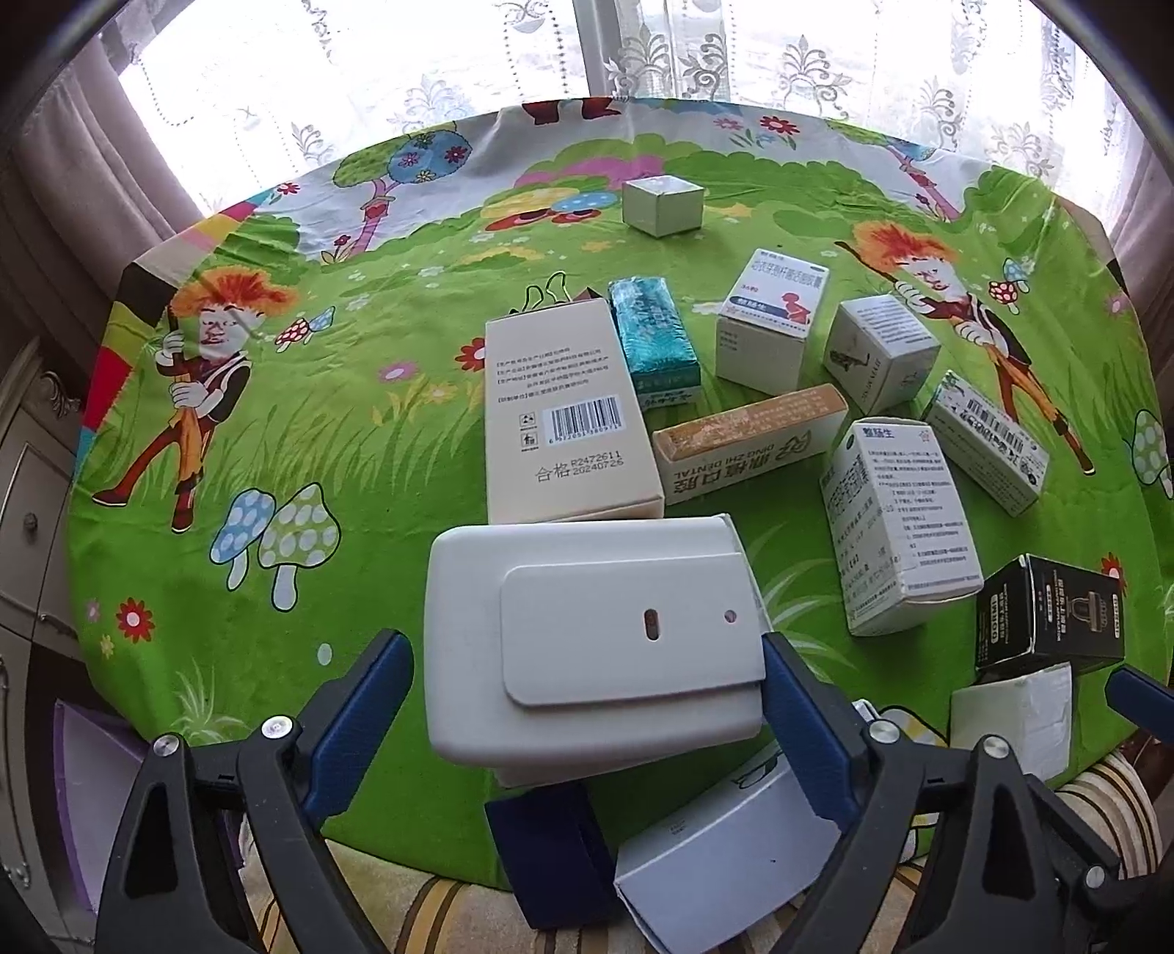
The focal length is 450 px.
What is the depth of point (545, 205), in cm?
33.1
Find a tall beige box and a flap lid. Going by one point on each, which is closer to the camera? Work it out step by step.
Tall beige box: at (559, 411), depth: about 14.3 cm
Flap lid: at (593, 632), depth: about 10.1 cm
Depths: 10.1 < 14.3
Answer: flap lid
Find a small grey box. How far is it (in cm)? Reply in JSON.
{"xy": [662, 206], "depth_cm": 25.1}
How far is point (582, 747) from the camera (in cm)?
9.1
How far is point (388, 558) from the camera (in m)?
0.184
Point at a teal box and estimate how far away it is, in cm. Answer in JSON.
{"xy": [652, 338], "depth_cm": 18.6}
